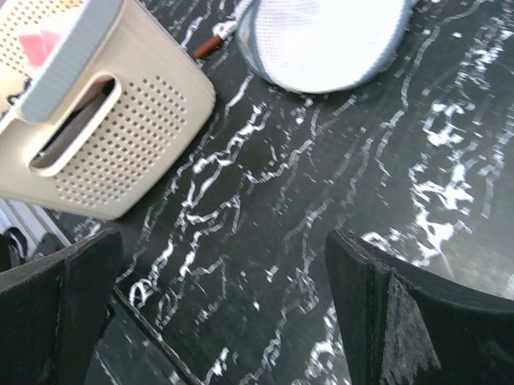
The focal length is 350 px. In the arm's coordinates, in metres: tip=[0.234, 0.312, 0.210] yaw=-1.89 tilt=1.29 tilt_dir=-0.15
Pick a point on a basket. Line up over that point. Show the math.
Basket: at (147, 122)
Spot straight below the gripper: (340, 283)
Offset right in the image ≈ -0.162 m
Offset up in the image ≈ 0.169 m
Image right, in the arm's axes = (cos(yaw), sin(yaw)) = (cos(-1.89), sin(-1.89)) = (-0.314, -0.949)
Image up, in the arm's axes = (-sin(yaw), cos(yaw)) = (0.949, -0.314)
Move = offset right · image right + offset up · image up = -0.162 · (-0.314, -0.949) + 0.169 · (0.949, -0.314) = (0.211, 0.101) m
New position = tip + move = (0.234, 0.312) + (0.211, 0.101) = (0.445, 0.413) m
Distance to move = √(0.211² + 0.101²) = 0.234 m
Lined up already (within 0.02 m)? 0.234 ≥ 0.02, so no
